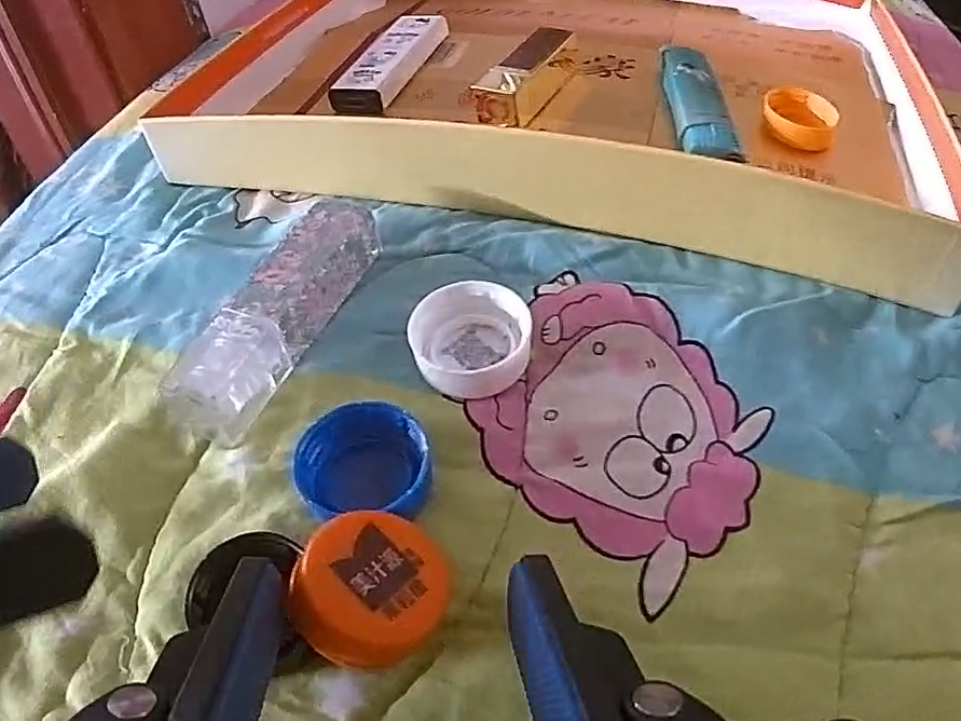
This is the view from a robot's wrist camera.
Quick check: width of the orange cap near (367, 595)?
Answer:
Approx. 28 mm.
If you measured from the camera, would the orange cap near (367, 595) or the blue bottle cap near (361, 454) be closer?
Answer:
The orange cap.
Can you measure the orange cap near (367, 595) to the blue bottle cap near (361, 454)?
Answer:
Approx. 43 mm.
